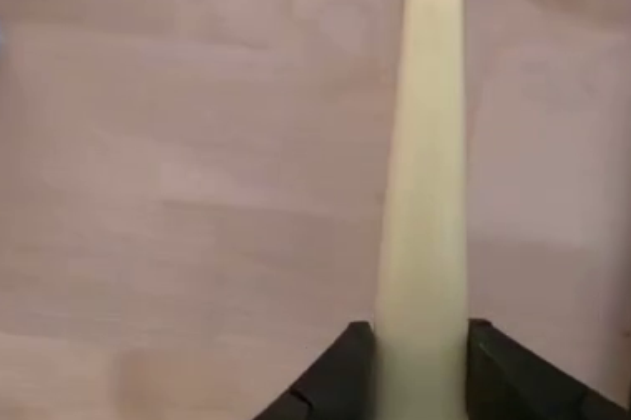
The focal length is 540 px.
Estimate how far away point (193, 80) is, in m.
0.158
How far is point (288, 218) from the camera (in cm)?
16.4
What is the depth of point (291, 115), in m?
0.160
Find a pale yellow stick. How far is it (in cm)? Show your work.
Pixel: (420, 304)
Endpoints: (381, 256), (464, 258)
Apparent size = √((464 − 381)² + (258 − 256)²) = 83 px
Real size ≈ 1.6 cm
Distance = focal length × real size ÷ apparent size = 540 × 1.6 ÷ 83 = 10.4 cm
